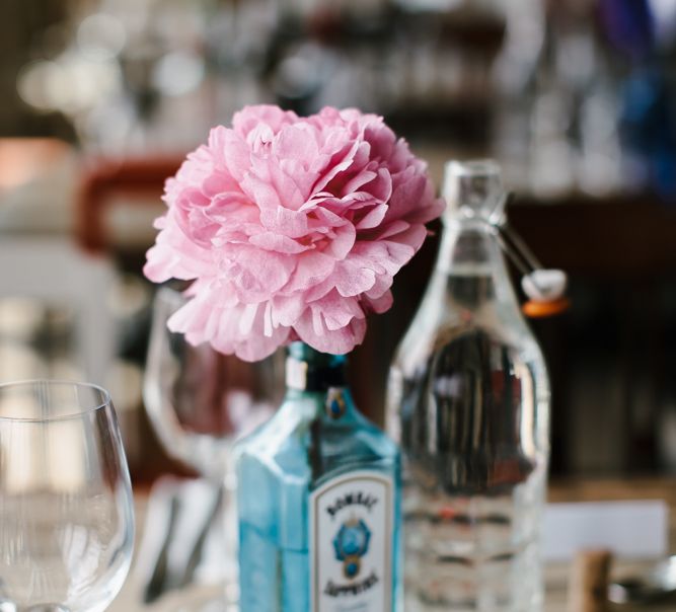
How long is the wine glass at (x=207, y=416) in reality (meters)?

The actual length of the wine glass at (x=207, y=416) is close to 0.206 meters.

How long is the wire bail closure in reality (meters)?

The actual length of the wire bail closure is close to 0.074 meters.

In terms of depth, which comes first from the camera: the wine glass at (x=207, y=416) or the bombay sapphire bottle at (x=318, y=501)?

In the comparison between the wine glass at (x=207, y=416) and the bombay sapphire bottle at (x=318, y=501), the closer to the camera is the bombay sapphire bottle.

